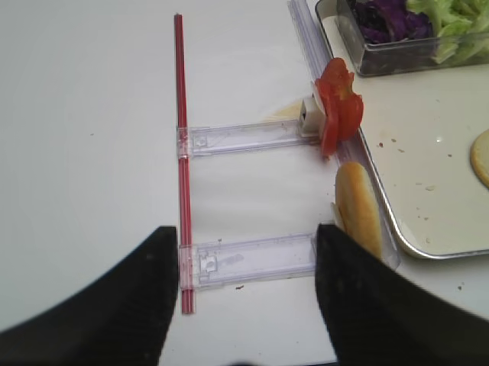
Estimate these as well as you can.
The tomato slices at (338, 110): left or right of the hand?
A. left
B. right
B
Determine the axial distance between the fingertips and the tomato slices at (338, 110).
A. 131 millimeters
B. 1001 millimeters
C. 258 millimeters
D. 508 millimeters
C
